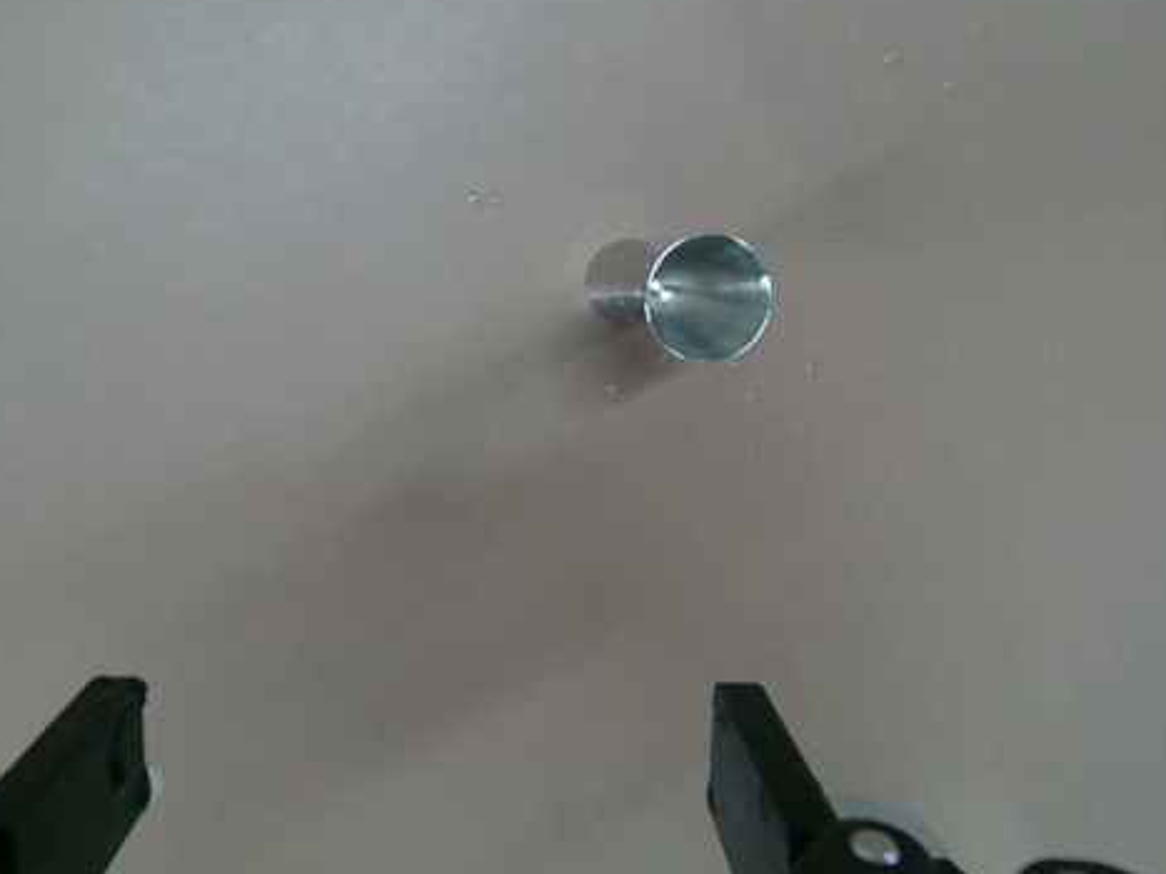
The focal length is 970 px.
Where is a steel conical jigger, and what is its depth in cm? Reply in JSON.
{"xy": [702, 290], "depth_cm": 36.7}
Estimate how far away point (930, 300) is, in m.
0.482
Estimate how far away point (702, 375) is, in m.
0.467
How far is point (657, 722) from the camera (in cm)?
48.5
